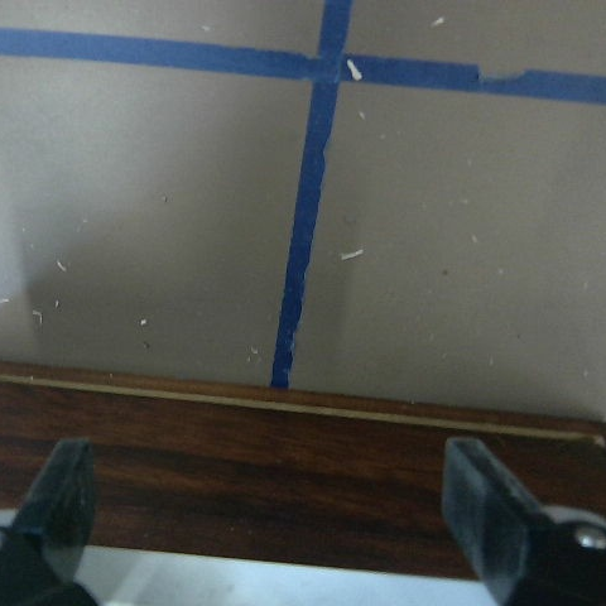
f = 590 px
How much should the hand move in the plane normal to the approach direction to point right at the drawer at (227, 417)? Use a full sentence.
The in-plane displacement from the gripper axis to the drawer at (227, 417) amounts to 0.013 m left and 0.044 m down.

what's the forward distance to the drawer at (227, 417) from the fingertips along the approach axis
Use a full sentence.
Moving straight along its axis, the tool tip reaches the level of the drawer at (227, 417) after 0.122 m.

